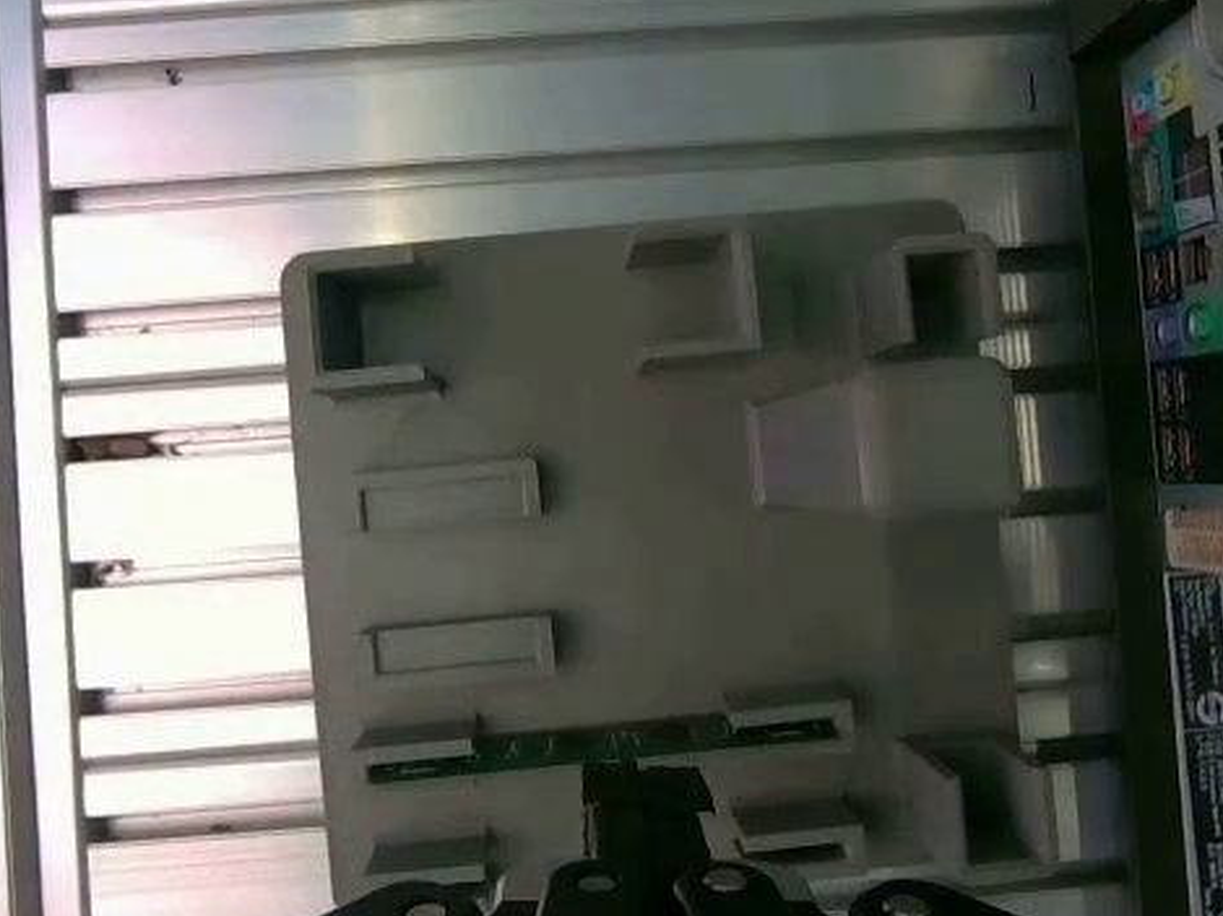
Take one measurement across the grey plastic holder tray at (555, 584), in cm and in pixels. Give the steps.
Real size ~ 21.5 cm
Edge pixels: (307, 585), (997, 530)
Apparent size = sqrt((997 - 307)**2 + (585 - 530)**2) = 692 px
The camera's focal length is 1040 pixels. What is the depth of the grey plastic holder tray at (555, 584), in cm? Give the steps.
Distance = focal length * real size / apparent size = 1040 * 21.5 / 692 = 32.3 cm
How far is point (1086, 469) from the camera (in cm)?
33.0
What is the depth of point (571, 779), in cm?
31.3
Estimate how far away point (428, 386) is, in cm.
30.6
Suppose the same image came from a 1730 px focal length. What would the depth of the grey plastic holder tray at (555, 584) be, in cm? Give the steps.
Distance = focal length * real size / apparent size = 1730 * 21.5 / 692 = 53.8 cm
